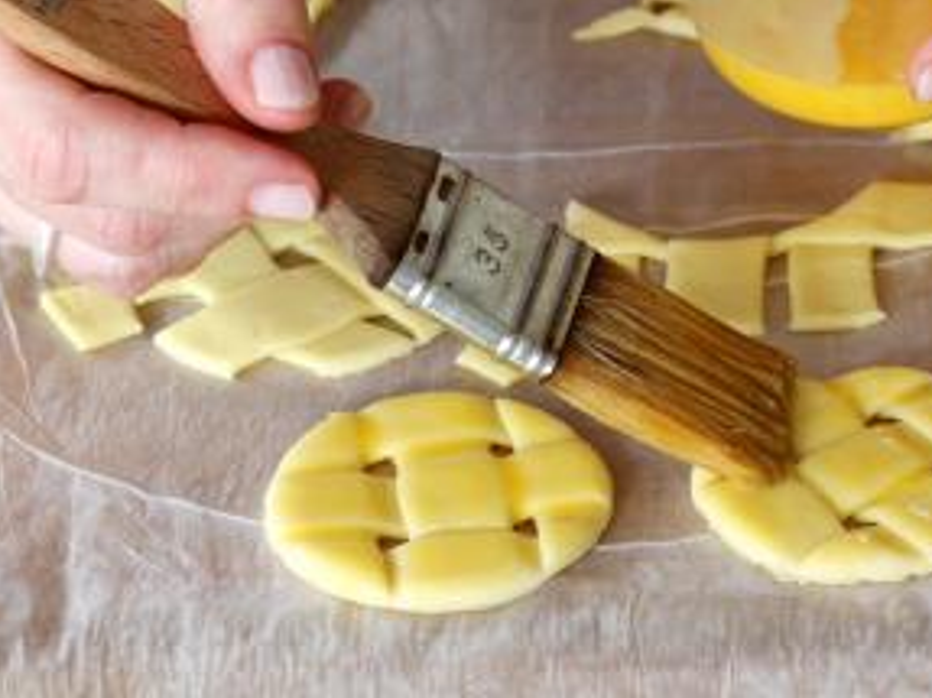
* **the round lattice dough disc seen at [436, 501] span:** 5.7 centimetres
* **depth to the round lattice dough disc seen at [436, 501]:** 71.4 centimetres
